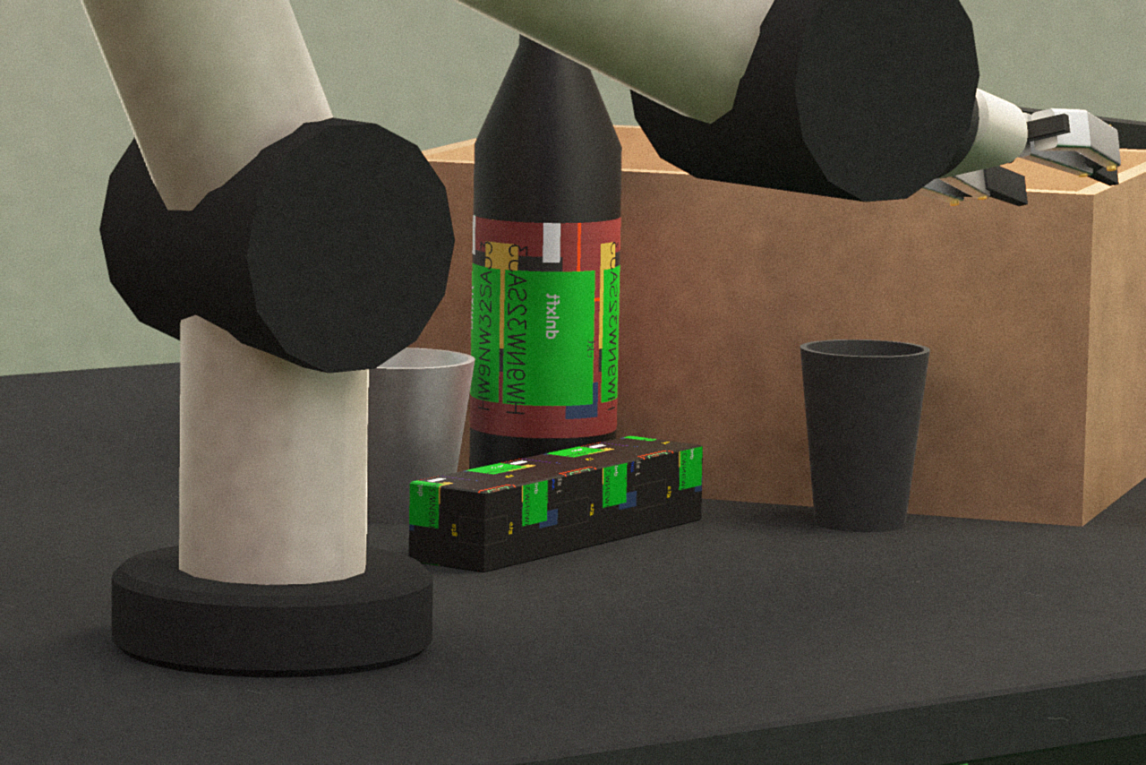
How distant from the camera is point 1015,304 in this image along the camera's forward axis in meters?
2.286

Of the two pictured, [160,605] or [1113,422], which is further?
[1113,422]

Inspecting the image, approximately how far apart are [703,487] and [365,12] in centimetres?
343.3

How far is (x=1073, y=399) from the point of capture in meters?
2.283

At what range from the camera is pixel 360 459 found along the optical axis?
75.95 inches

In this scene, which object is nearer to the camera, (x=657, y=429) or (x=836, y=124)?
(x=836, y=124)

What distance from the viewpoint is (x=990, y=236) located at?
2.286 m

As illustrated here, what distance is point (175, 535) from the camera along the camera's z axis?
221.8 centimetres

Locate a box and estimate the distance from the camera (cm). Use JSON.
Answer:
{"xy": [554, 502], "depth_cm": 217.6}

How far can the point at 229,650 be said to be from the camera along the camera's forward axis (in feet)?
6.185

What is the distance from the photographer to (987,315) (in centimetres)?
229.2

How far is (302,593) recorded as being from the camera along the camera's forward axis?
189.1 cm

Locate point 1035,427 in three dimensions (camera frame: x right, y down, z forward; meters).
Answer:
(0.236, 0.023, 2.291)

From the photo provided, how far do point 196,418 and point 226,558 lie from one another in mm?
61

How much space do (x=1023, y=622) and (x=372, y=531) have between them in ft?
1.199

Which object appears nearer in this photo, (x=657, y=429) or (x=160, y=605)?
(x=160, y=605)

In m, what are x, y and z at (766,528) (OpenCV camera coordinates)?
(0.098, 0.074, 2.269)

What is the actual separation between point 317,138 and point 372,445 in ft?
1.341
